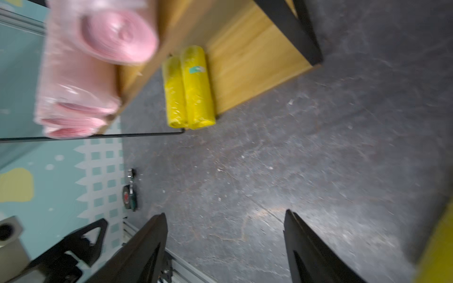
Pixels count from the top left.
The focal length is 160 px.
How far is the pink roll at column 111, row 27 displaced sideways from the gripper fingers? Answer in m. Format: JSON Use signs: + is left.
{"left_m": 0.072}

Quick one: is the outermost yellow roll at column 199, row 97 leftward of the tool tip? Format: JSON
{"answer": true}

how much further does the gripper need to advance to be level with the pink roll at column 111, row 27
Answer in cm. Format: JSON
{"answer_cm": 5.4}

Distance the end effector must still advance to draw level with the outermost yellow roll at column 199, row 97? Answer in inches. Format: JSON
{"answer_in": 8.5}

